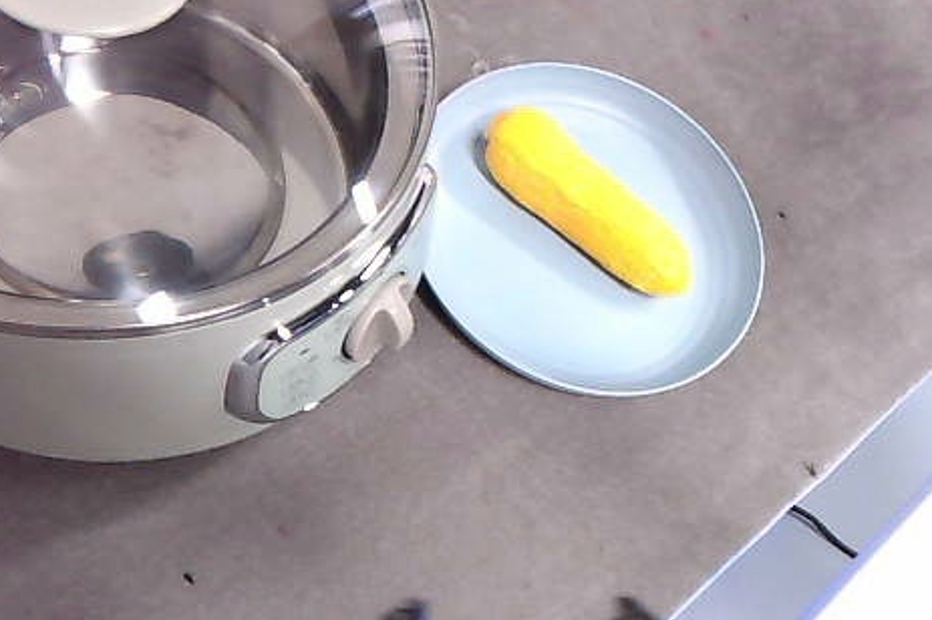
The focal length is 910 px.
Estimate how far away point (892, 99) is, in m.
0.60
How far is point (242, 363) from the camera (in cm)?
31.8
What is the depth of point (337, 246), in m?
0.31
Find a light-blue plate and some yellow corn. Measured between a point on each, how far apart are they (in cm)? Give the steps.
Light-blue plate: pixel (514, 282), depth: about 47.3 cm
Yellow corn: pixel (540, 166), depth: about 47.4 cm
Difference across the image: about 6.2 cm
Depth difference = 47.4 - 47.3 = 0.1 cm
Total distance = sqrt(difference across the image^2 + depth difference^2) = sqrt(6.2^2 + 0.1^2) = 6.2 cm
